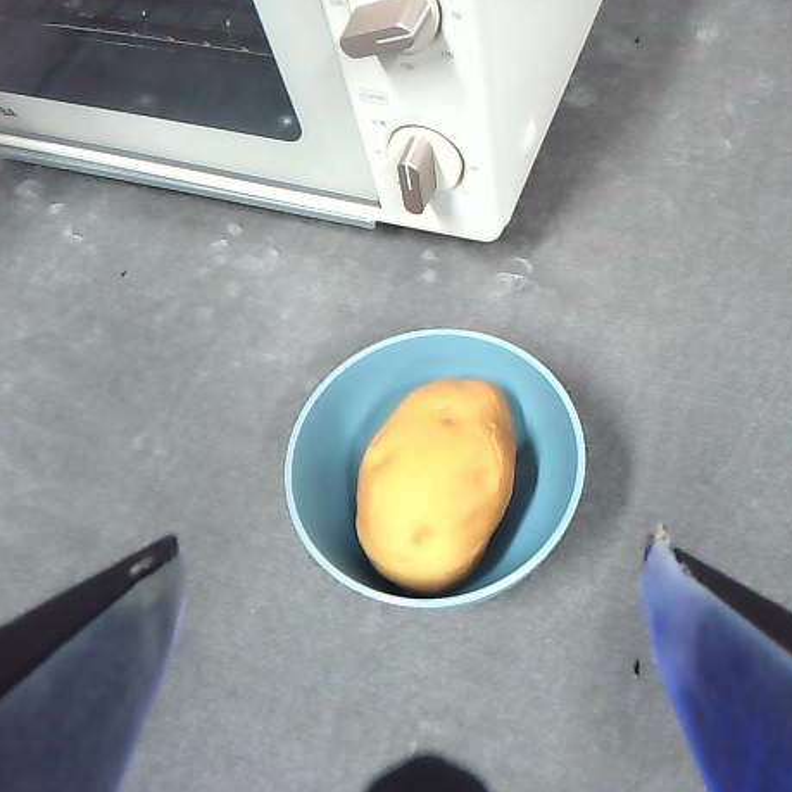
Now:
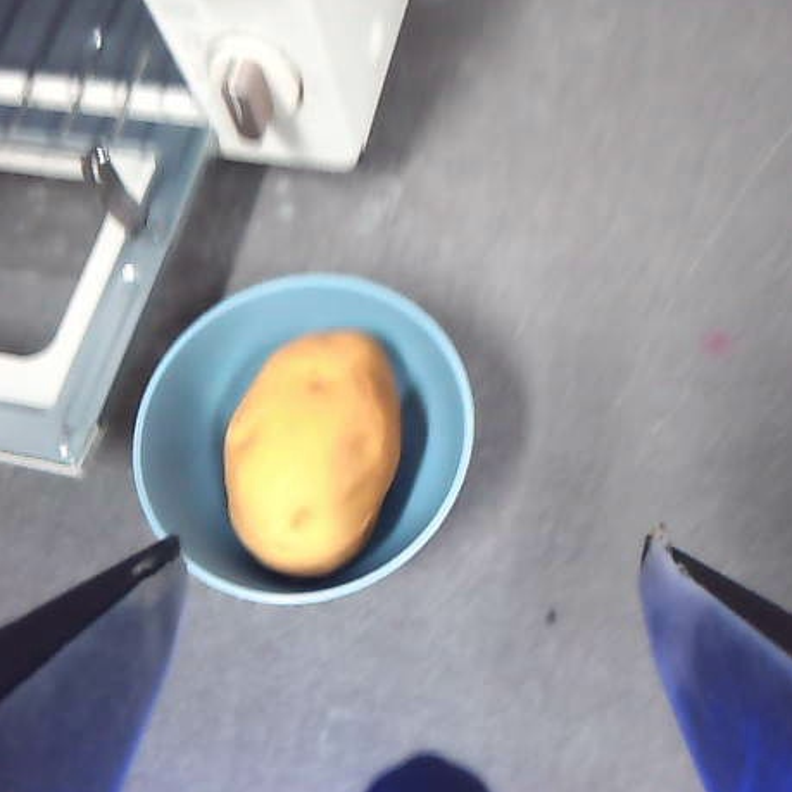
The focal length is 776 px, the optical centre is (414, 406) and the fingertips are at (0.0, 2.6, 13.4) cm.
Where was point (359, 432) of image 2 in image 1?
[481, 466]
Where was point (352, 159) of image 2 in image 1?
[496, 234]
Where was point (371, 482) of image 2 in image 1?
[486, 512]
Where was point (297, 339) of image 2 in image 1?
[433, 381]
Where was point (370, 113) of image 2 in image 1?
[515, 196]
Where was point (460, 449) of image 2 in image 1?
[570, 493]
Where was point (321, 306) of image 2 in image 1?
[456, 356]
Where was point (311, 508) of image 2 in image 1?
[432, 527]
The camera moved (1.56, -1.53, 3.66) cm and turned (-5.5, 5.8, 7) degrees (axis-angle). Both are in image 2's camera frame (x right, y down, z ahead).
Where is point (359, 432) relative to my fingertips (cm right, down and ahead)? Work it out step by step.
Same point in image 1: (481, 466)
Lens distortion: small
Corrected for the turn = (481, 466) rotated by (5.5, -5.8, -7) degrees = (405, 388)
Parallax in x = 405 - 359 = 46 px
Pixels from centre = 405 - 414 = -9 px
Depth = (focal length * move right - pixels from centre * move ahead) / parallax = (776 * 1.56 - (-9) * 3.66) / 46 = (1210.56 - (-32.94)) / 46 = 1243.5 / 46 = 27.0 cm
Right of the camera = (x - centre x) * depth / focal length = (359 - 414) * 27.0 / 776 = -1.9 cm
Down from the camera = (y - centre y) * depth / focal length = (432 - 406) * 27.0 / 776 = 0.9 cm
Offset = (right, down, depth) - fingertips = (-1.9, 0.9, 27.0) - (0.0, 2.6, 13.4) = (-1.9, -1.7, 13.6) cm
Would the fingertips close on that exact spot? no
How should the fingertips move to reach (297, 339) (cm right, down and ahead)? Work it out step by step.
Same point in image 1: (433, 381)
Lens distortion: small
Corrected for the turn = (433, 381) rotated by (5.5, -5.8, -7) degrees = (346, 309)
Parallax in x = 346 - 297 = 49 px
Pixels from centre = 346 - 414 = -68 px
Depth = (focal length * move right - pixels from centre * move ahead) / parallax = (776 * 1.56 - (-68) * 3.66) / 49 = (1210.56 - (-248.88)) / 49 = 1459.44 / 49 = 29.8 cm
Right of the camera = (x - centre x) * depth / focal length = (297 - 414) * 29.8 / 776 = -4.5 cm
Down from the camera = (y - centre y) * depth / focal length = (339 - 406) * 29.8 / 776 = -2.6 cm
Offset = (right, down, depth) - fingertips = (-4.5, -2.6, 29.8) - (0.0, 2.6, 13.4) = (-4.5, -5.2, 16.4) cm
Would the fingertips close on that exact spot? no
